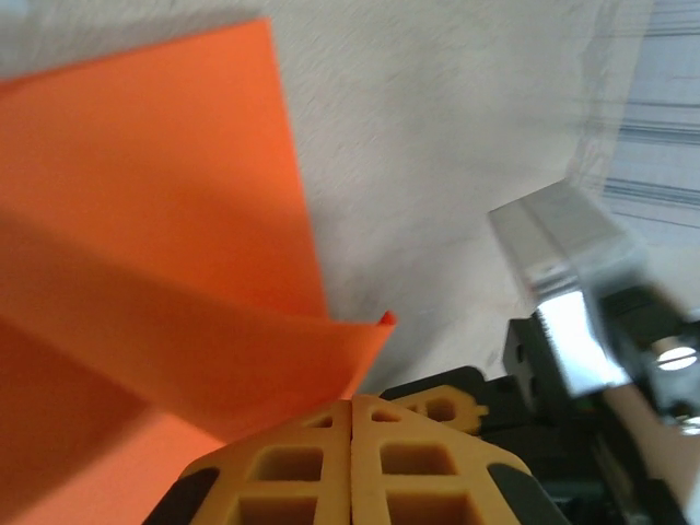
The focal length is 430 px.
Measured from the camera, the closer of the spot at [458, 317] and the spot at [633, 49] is the spot at [458, 317].
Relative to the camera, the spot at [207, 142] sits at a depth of 8.5 cm.
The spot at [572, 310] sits 9.3 cm from the camera.
